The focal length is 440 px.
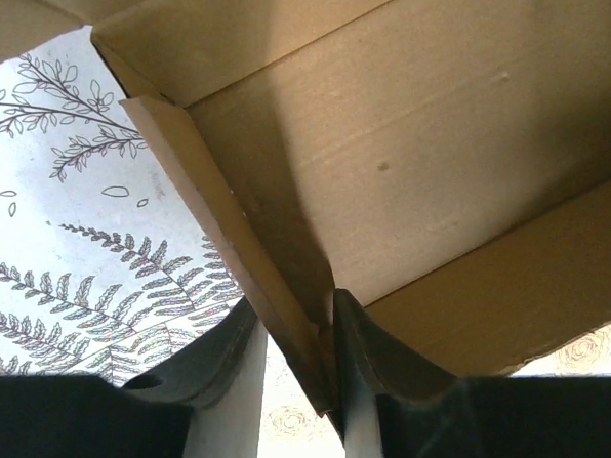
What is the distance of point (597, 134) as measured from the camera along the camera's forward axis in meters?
0.159

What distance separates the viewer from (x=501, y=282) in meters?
0.156

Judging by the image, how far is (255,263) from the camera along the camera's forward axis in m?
0.125

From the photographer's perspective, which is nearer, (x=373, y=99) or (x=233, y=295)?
(x=373, y=99)

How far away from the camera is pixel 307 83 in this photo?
0.457 feet

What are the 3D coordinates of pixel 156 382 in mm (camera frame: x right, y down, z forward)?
(-24, 25, 71)

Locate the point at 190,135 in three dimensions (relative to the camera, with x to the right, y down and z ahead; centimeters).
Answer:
(-3.3, -2.6, 12.5)

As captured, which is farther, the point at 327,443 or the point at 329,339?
the point at 327,443

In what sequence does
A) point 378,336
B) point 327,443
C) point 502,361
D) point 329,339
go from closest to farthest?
point 378,336 < point 502,361 < point 329,339 < point 327,443

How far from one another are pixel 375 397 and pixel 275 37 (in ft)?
0.361

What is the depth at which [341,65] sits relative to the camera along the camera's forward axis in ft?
0.454

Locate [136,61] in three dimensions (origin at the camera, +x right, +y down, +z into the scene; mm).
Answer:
(-49, -49, 130)

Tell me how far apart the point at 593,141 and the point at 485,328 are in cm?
8.1

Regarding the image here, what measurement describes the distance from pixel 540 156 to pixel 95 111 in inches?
6.06

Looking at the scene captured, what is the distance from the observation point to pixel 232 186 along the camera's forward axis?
0.147m

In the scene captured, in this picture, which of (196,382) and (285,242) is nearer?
(196,382)

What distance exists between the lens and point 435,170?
156 mm

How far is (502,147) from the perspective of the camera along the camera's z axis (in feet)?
0.513

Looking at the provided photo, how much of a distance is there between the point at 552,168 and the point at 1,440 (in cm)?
17.7

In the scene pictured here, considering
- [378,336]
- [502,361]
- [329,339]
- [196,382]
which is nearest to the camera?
[196,382]

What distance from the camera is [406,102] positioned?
0.146m

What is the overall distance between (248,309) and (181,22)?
0.084 metres

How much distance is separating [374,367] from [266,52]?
0.099 m
